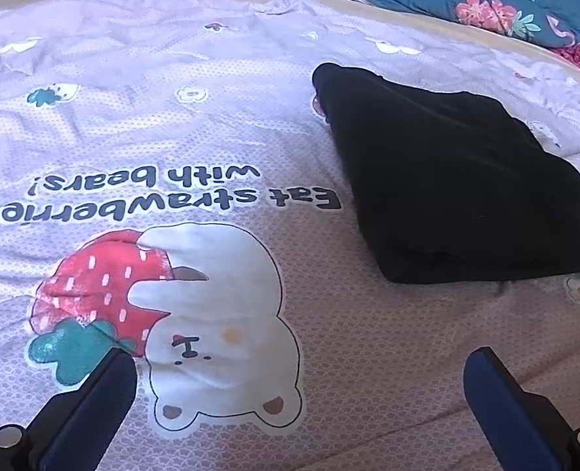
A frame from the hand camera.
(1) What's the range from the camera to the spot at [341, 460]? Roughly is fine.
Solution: About 157 mm
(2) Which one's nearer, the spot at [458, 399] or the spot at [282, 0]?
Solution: The spot at [458, 399]
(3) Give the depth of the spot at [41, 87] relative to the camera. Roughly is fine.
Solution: About 336 mm
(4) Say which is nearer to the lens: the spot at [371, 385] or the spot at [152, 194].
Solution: The spot at [371, 385]
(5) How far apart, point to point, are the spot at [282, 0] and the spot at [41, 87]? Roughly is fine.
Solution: About 491 mm
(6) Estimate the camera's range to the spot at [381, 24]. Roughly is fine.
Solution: About 609 mm
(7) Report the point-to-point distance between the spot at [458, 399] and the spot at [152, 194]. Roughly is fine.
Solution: About 238 mm
